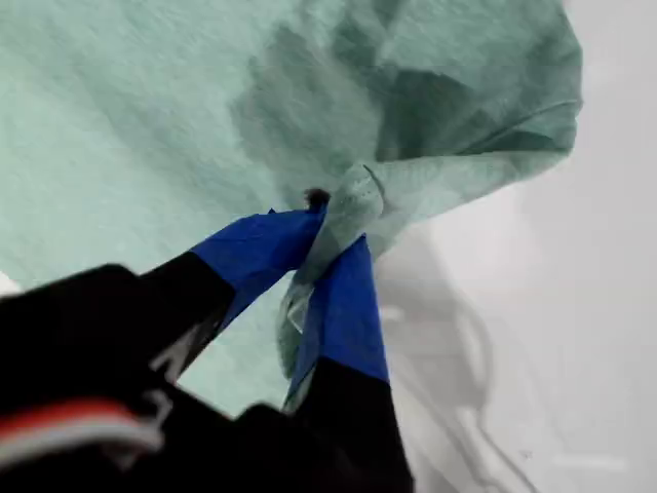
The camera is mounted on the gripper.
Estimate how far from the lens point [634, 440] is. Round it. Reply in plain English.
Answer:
Looking through the camera, point [634, 440] is about 26 cm away.
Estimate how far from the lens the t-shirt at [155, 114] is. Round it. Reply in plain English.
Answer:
Looking through the camera, the t-shirt at [155, 114] is about 28 cm away.
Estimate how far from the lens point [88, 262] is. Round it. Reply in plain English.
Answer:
Looking through the camera, point [88, 262] is about 33 cm away.
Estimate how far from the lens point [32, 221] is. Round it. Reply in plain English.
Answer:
Looking through the camera, point [32, 221] is about 33 cm away.
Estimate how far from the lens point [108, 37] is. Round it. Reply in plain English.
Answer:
Looking through the camera, point [108, 37] is about 27 cm away.
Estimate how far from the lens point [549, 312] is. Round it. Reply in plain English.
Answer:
Looking through the camera, point [549, 312] is about 25 cm away.
